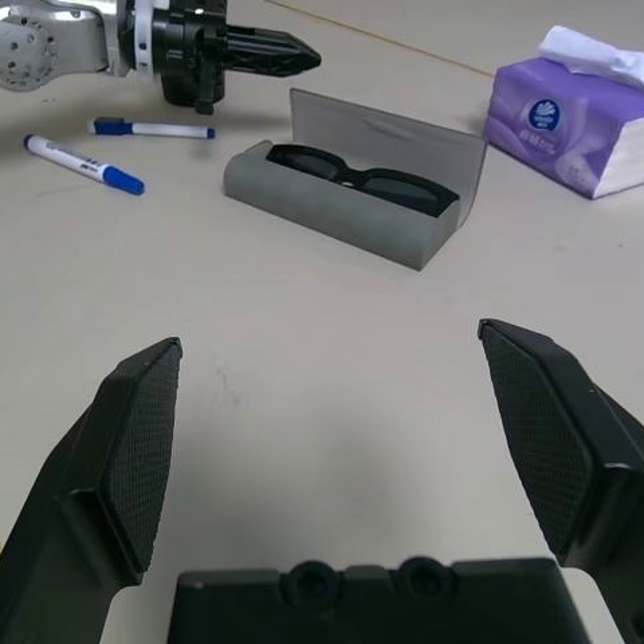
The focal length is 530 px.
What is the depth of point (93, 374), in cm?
25.4
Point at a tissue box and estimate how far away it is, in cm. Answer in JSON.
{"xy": [600, 134], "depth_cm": 36.1}
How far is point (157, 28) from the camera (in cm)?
36.1
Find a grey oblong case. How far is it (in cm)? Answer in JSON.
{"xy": [370, 137], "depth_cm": 37.9}
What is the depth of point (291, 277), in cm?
31.3
